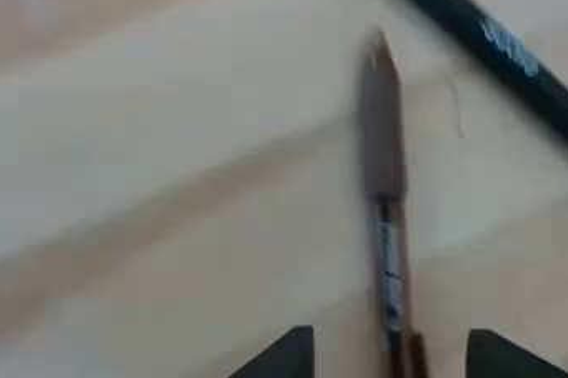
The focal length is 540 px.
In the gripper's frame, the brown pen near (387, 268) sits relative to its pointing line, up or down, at 0.3 cm up.
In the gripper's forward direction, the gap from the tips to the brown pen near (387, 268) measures 3.9 cm.
